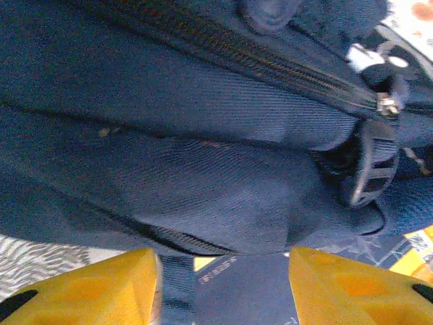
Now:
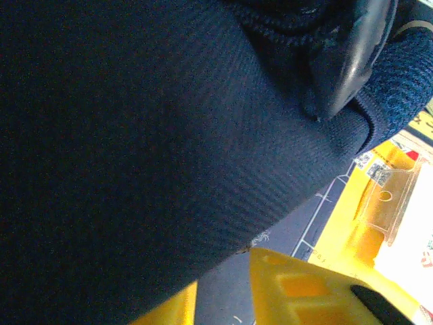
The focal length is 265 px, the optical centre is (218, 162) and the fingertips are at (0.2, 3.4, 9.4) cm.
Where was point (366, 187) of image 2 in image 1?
[418, 267]
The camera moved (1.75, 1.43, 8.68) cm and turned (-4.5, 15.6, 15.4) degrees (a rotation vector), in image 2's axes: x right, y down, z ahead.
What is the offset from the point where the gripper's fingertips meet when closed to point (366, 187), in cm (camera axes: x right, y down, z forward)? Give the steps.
Same point in image 1: (418, 267)
Lens distortion: small, but the shift is too small to rely on once the turn is undone
Estimated depth ≈ 17.8 cm
Right of the camera = (x - centre x) × depth / focal length = (366 - 218) × 17.8 / 265 = 9.9 cm
Down from the camera = (y - centre y) × depth / focal length = (187 - 162) × 17.8 / 265 = 1.7 cm
Offset = (right, down, depth) - fingertips = (9.9, 1.7, 17.8) - (0.2, 3.4, 9.4) = (9.7, -1.7, 8.4) cm
If I closed now, would that point be between the fingertips? no
